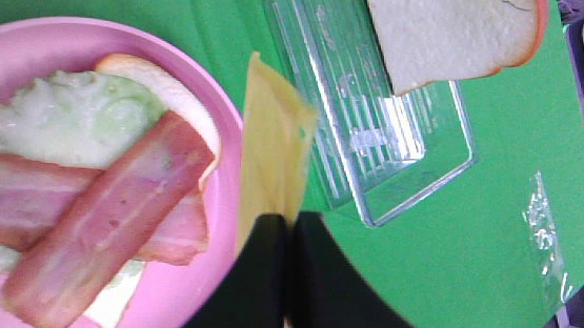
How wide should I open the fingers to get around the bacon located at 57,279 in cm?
4.3 cm
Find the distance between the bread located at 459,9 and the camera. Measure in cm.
38.0 cm
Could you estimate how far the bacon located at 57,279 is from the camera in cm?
26.0 cm
